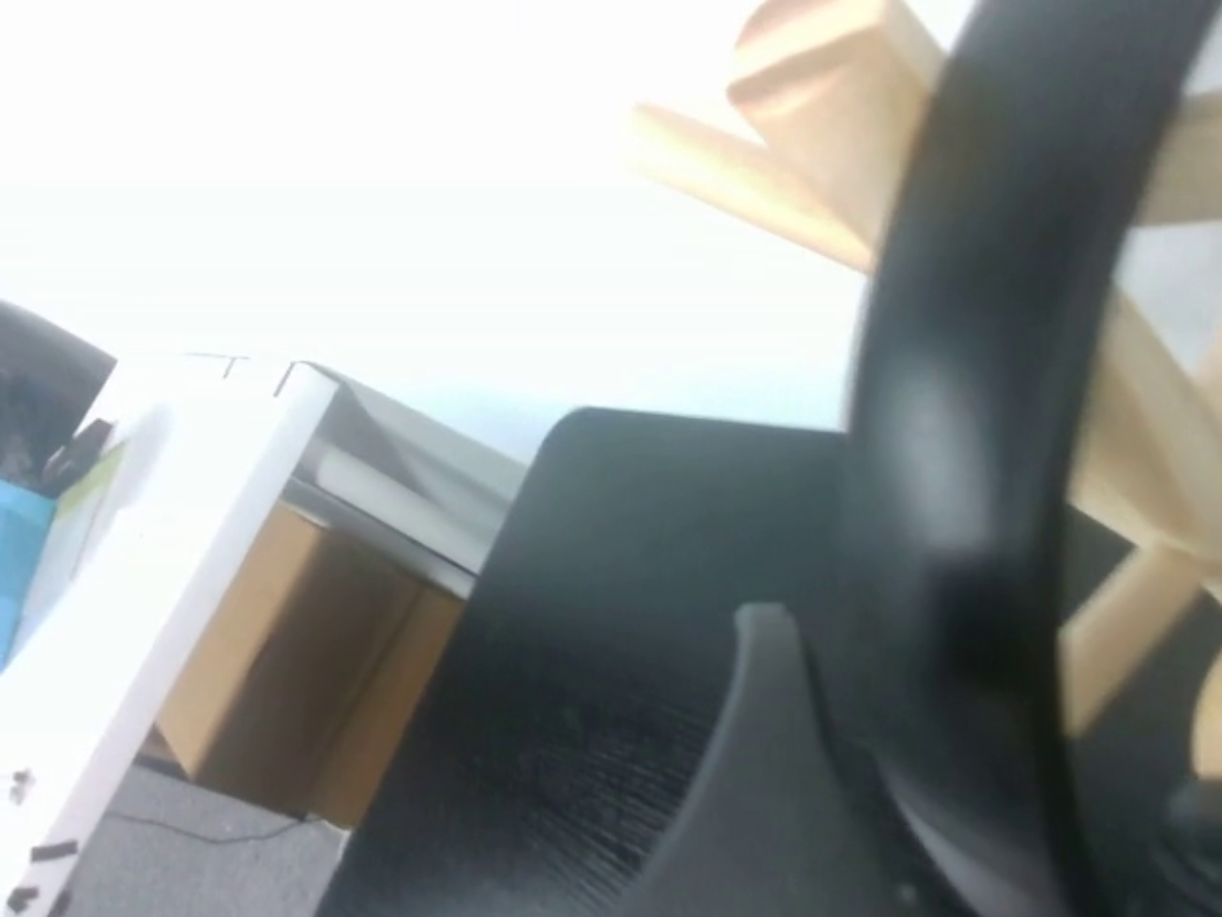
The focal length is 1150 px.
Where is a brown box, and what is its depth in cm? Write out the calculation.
Location: (291, 705)
Edges: (244, 797), (368, 549)
Size in pixels = sqrt((368 - 244)**2 + (797 - 549)**2) = 277 px
Physical size ~ 43.7 cm
Depth = focal length * physical size / size in pixels = 1150 * 43.7 / 277 = 181.4 cm
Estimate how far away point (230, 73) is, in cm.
67.2
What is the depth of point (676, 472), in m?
0.703
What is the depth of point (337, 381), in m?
1.209
